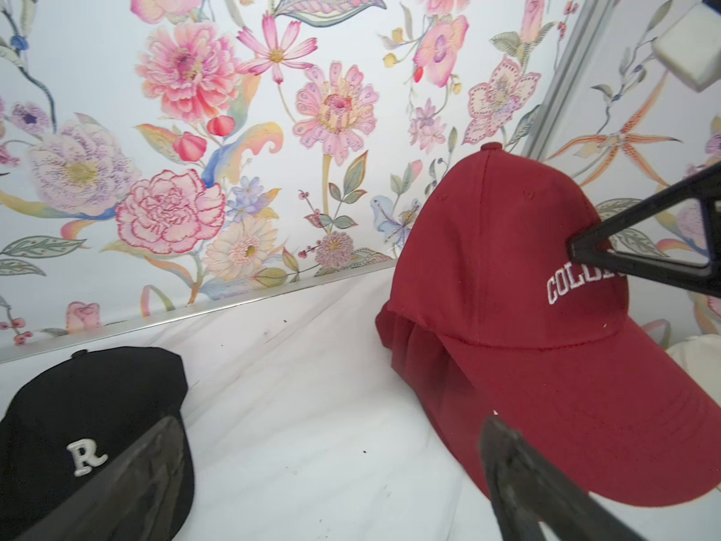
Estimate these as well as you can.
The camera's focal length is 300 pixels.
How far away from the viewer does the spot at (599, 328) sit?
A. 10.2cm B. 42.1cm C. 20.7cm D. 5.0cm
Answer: C
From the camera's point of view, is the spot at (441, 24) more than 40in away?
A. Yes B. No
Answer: B
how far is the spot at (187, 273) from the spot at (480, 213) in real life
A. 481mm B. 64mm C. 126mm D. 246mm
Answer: A
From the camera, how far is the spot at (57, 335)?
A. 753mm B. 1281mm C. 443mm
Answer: C
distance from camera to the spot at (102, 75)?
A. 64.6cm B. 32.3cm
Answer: B
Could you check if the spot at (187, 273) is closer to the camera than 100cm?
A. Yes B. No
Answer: A
